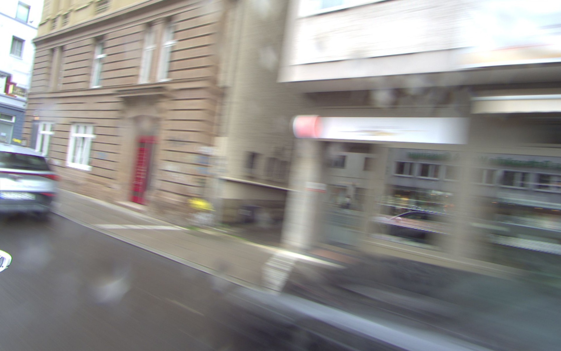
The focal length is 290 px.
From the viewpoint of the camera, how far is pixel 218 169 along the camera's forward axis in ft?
27.5

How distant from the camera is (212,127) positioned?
8.25 m

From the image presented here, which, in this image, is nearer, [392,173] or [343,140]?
[343,140]

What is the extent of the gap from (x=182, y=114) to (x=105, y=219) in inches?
134

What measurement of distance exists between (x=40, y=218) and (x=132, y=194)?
354cm

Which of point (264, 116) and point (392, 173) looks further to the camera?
point (392, 173)

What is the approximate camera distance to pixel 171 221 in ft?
26.3

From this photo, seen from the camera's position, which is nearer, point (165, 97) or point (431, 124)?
point (431, 124)

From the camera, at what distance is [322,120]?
646 cm

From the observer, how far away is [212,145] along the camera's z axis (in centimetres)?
832

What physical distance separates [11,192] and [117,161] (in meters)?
4.55

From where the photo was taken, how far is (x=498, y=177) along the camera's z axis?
10.1 m

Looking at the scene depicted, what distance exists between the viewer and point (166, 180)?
27.8ft

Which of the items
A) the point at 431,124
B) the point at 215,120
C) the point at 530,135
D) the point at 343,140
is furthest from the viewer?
the point at 215,120

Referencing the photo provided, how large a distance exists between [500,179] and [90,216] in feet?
42.3

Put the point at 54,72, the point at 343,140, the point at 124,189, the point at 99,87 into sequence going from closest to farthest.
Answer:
the point at 343,140, the point at 124,189, the point at 99,87, the point at 54,72

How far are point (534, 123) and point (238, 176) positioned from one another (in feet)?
24.2

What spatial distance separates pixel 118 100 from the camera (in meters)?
10.2

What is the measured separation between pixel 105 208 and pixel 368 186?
7.91 m

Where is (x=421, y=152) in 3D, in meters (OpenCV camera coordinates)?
(2.74, -0.58, 5.66)

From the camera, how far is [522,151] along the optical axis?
4.62 m

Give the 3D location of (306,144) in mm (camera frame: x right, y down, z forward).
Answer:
(574, -862, 6638)

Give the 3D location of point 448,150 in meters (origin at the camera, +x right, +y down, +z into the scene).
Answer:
(2.99, -0.57, 5.17)
